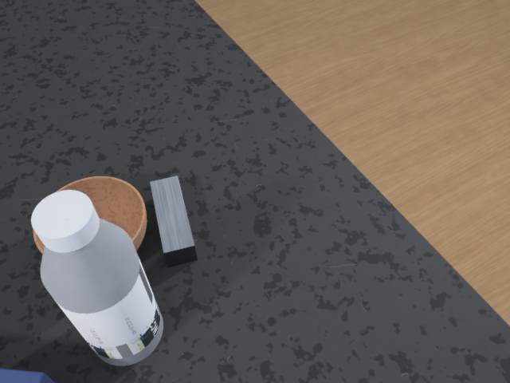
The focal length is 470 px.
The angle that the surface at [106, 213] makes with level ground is 45 degrees.
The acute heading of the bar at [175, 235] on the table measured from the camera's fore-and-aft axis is 15 degrees.
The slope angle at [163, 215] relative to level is 0 degrees.
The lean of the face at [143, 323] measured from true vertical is 0 degrees.
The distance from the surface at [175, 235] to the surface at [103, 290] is 0.124 meters.
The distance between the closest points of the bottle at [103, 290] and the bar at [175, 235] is 0.031 meters.
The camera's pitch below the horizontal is 52 degrees.
